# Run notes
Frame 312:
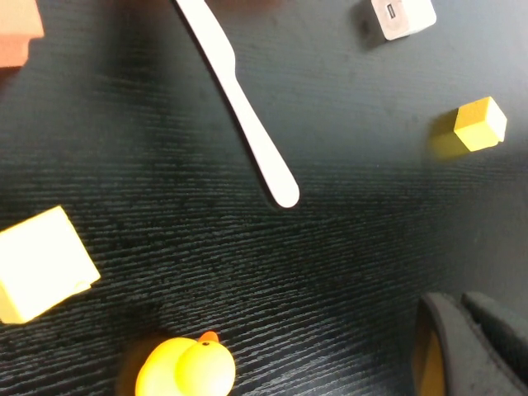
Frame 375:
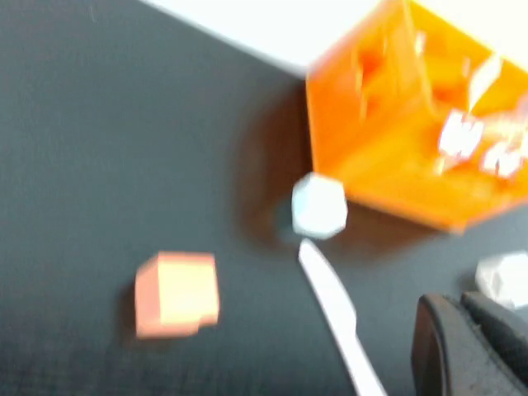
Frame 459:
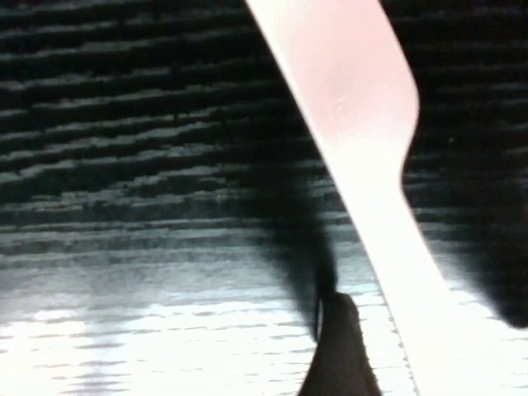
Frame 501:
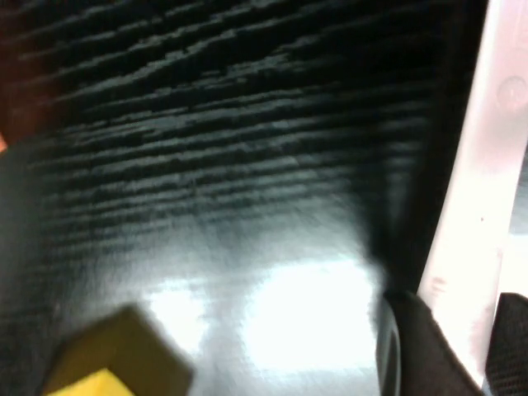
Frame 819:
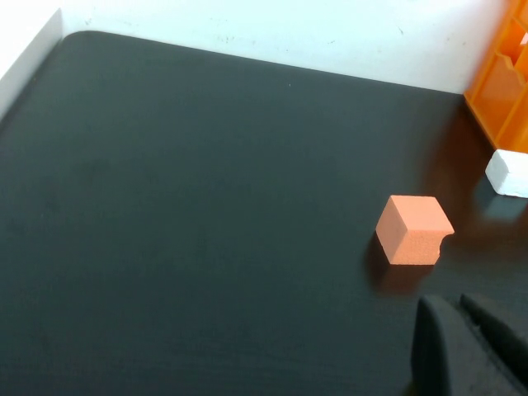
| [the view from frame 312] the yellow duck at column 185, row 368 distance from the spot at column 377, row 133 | 29.6cm. |
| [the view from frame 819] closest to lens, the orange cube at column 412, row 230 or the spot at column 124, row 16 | The orange cube at column 412, row 230. |
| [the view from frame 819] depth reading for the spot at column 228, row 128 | 49.2cm. |
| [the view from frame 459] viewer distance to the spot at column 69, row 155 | 10.4cm. |
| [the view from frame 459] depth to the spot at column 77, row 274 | 11.5cm. |
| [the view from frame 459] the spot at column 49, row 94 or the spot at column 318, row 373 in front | The spot at column 318, row 373. |
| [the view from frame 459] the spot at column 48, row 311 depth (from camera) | 11.8cm. |
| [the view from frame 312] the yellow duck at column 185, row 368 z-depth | 25.6cm. |
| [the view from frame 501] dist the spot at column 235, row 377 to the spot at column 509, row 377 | 9.6cm. |
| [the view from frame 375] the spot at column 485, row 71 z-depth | 52.9cm. |
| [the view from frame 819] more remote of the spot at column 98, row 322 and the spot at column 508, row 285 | The spot at column 508, row 285. |
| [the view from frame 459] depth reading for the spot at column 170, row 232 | 11.1cm. |
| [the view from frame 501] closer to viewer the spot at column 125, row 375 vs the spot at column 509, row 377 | The spot at column 509, row 377. |
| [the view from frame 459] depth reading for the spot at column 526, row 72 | 9.7cm. |
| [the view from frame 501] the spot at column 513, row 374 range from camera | 9.1cm. |
